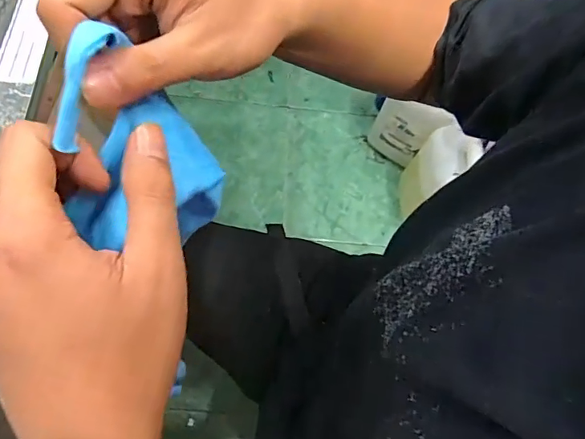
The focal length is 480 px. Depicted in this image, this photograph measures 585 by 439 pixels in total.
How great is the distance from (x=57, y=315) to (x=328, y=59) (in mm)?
233

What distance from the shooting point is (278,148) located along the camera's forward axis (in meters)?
1.27

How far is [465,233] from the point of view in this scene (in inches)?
11.76

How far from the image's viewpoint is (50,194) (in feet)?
0.56

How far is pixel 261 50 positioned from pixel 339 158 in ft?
3.65

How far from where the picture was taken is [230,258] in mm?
595

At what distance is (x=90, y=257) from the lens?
0.573 ft

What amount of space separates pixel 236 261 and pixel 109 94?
426 millimetres

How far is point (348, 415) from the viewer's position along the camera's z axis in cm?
52.2

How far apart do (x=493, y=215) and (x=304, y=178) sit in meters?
1.00

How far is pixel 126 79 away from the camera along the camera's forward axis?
18.2 centimetres

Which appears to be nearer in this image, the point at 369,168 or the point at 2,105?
the point at 2,105

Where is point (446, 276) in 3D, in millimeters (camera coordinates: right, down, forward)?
(86, 30, 282)

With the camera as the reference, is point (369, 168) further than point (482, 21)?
Yes

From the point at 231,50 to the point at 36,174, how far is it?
10.1 centimetres

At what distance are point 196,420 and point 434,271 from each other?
0.88m

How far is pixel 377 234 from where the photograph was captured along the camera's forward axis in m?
1.23

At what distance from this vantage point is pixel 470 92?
347 millimetres

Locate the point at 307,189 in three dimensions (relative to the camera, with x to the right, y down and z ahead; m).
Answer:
(0.037, -0.084, 1.259)

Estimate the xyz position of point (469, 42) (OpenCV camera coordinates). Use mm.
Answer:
(124, -126, 333)
